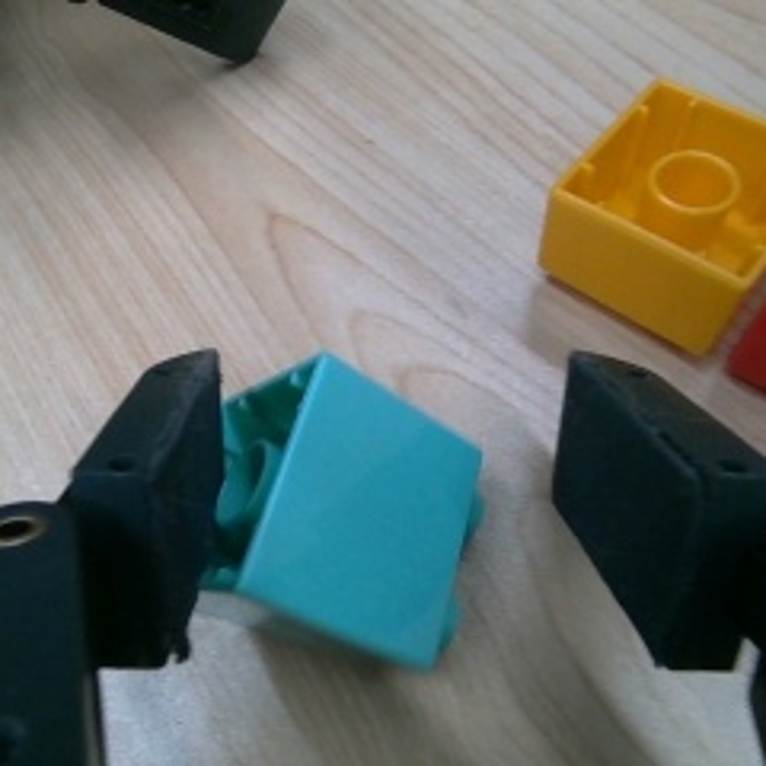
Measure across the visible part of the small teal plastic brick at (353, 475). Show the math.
Physical span: about 2.9 cm
Edges: (301, 625), (384, 390)
Apparent span = sqrt((384 - 301)^2 + (625 - 390)^2) = 249 px
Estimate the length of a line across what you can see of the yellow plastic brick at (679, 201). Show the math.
Physical span: about 3.6 cm
Edges: (607, 303), (742, 113)
Apparent span = sqrt((742 - 607)^2 + (303 - 113)^2) = 233 px
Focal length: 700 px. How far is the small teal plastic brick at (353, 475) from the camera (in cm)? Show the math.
Distance from the camera = focal length * physical span / apparent span = 700 * 2.9 / 249 = 8.2 cm
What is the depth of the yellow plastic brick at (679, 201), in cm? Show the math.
Distance from the camera = focal length * physical span / apparent span = 700 * 3.6 / 233 = 10.8 cm
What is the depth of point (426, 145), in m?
0.15
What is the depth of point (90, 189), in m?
0.15
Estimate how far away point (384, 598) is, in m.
0.08
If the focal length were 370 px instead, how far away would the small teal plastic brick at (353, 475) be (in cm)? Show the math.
Distance from the camera = focal length * physical span / apparent span = 370 * 2.9 / 249 = 4.3 cm
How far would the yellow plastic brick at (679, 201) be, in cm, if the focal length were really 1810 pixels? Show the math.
Distance from the camera = focal length * physical span / apparent span = 1810 * 3.6 / 233 = 28.0 cm
